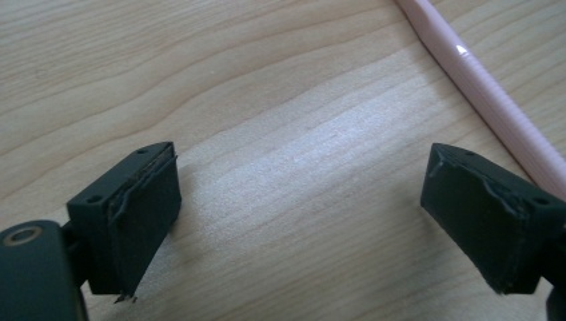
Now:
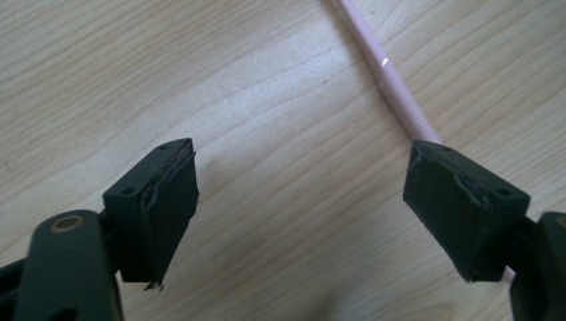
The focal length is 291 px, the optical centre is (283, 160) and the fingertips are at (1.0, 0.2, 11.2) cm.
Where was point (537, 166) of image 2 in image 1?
out of view
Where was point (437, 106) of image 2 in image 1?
[496, 58]
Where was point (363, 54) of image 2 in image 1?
[405, 13]
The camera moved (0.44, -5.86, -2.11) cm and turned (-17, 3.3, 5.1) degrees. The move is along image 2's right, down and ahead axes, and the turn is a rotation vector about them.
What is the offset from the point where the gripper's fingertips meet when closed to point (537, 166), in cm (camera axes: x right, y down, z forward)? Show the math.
Same point in image 1: out of view, so can't triangulate
Depth ~ 13.4 cm
Right of the camera ~ 11.9 cm
Down from the camera ~ 0.3 cm
Offset = (right, down, depth) - fingertips = (11.9, 0.3, 13.4) - (1.0, 0.2, 11.2) = (10.9, 0.1, 2.2) cm
Between the fingers? no
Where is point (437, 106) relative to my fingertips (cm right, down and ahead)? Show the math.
Same point in image 1: (496, 58)
Lens distortion: small
With the camera's turn undone = (496, 58) rotated by (17, -3.3, -5.1) degrees = (491, -68)
Shift in y = -68 - 106 = -174 px
Pixels from centre = -68 - 160 = -228 px
Depth = (focal length * move down - pixels from centre * move ahead) / shift = (291 * (-5.86) - (-228) * (-2.11)) / (-174) = (-1705.26 - 481.08) / (-174) = -2186.34 / (-174) = 12.6 cm
Right of the camera = (x - centre x) * depth / focal length = (437 - 283) * 12.6 / 291 = 6.7 cm
Down from the camera = (y - centre y) * depth / focal length = (106 - 160) * 12.6 / 291 = -2.3 cm
Offset = (right, down, depth) - fingertips = (6.7, -2.3, 12.6) - (1.0, 0.2, 11.2) = (5.7, -2.5, 1.4) cm
Between the fingers? no
